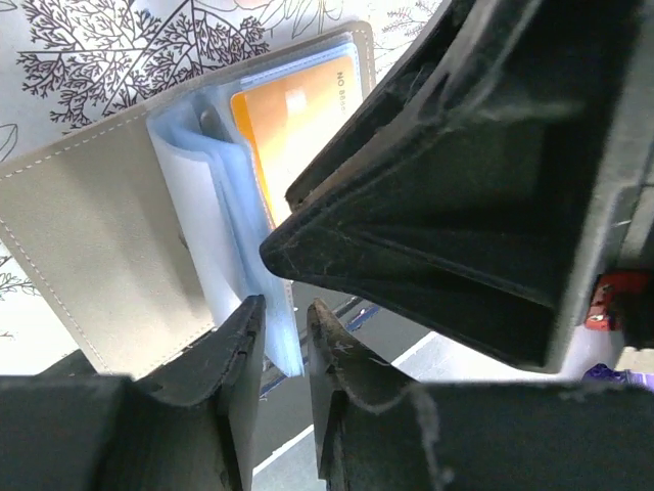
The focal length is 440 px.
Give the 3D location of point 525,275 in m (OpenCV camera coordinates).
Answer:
(0.039, 0.006, 0.090)

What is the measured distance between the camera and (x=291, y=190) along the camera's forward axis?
0.146 metres

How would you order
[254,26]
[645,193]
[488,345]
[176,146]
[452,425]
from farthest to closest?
[254,26] → [176,146] → [488,345] → [645,193] → [452,425]

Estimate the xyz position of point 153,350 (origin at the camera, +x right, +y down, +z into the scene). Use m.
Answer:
(-0.079, 0.048, 0.193)

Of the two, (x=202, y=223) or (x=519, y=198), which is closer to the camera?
(x=519, y=198)

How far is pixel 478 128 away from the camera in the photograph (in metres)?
0.074

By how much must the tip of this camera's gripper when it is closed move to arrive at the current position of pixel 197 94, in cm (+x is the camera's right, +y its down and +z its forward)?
(-3.3, -7.6, 0.9)

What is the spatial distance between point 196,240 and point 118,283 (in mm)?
46

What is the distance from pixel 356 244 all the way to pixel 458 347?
0.910 ft

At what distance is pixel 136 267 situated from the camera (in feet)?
0.566

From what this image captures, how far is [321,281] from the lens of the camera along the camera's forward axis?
127mm

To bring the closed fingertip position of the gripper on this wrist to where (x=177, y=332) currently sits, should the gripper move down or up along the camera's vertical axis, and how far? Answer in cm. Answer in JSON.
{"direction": "down", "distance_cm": 2.0}

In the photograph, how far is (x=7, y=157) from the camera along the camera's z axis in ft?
0.440

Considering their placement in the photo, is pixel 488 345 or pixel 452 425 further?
pixel 488 345

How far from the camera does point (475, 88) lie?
66 mm

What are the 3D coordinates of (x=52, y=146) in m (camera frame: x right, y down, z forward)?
(-0.092, -0.033, 0.140)

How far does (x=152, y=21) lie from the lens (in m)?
0.142

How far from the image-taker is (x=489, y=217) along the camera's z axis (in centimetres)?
9.3

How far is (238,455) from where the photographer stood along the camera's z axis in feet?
0.275

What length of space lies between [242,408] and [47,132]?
4.49 inches

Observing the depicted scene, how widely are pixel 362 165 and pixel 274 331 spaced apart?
0.082 m

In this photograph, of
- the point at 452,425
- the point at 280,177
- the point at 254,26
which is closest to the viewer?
the point at 452,425

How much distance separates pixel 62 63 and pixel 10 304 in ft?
0.294

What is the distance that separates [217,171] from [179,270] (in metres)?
0.078

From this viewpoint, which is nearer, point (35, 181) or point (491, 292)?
point (491, 292)

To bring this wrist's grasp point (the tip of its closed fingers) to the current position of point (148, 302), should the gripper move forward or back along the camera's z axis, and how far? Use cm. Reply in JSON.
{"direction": "forward", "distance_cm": 3.4}

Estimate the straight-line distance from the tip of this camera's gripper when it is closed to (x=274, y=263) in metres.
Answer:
0.028
